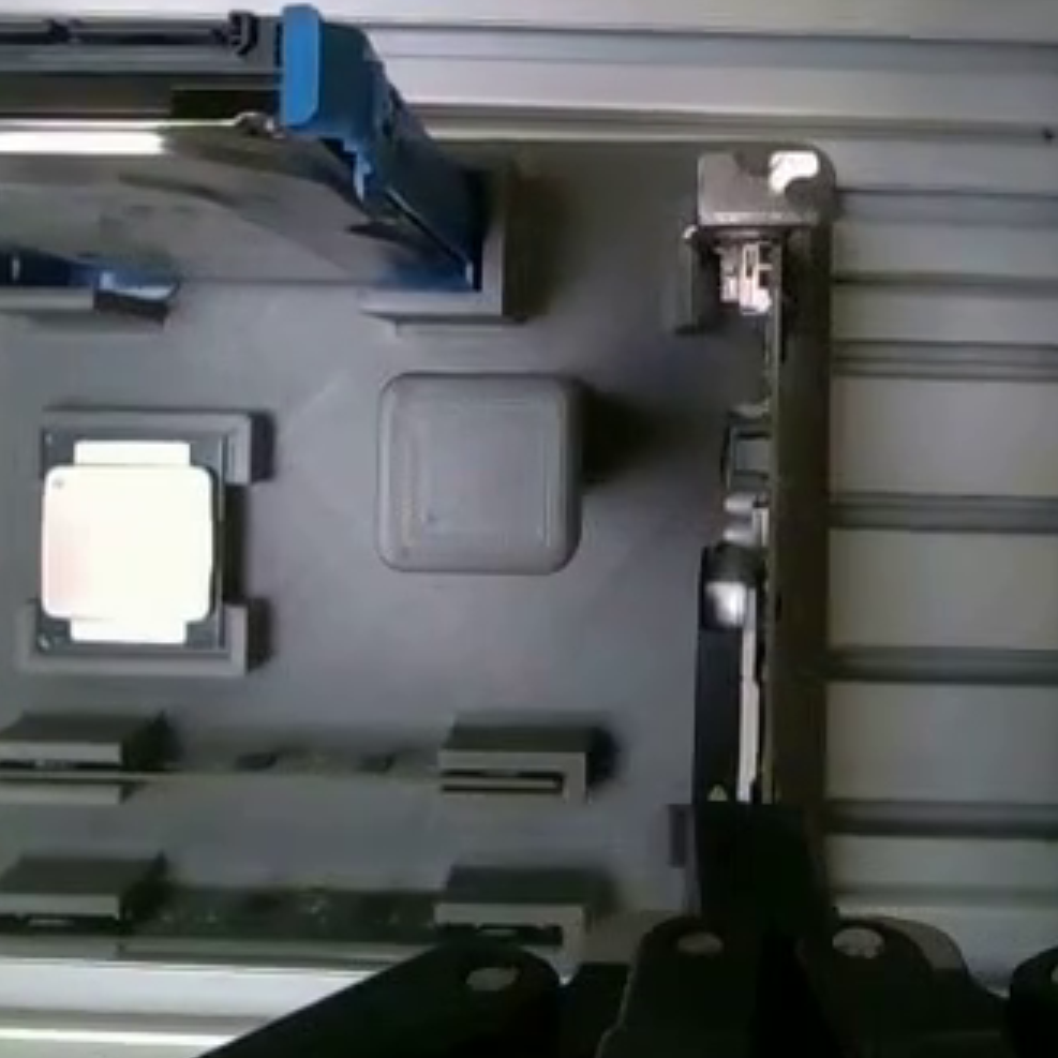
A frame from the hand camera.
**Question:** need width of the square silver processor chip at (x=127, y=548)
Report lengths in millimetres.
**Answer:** approximately 41mm

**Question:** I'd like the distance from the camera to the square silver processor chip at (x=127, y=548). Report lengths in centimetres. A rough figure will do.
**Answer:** approximately 30cm

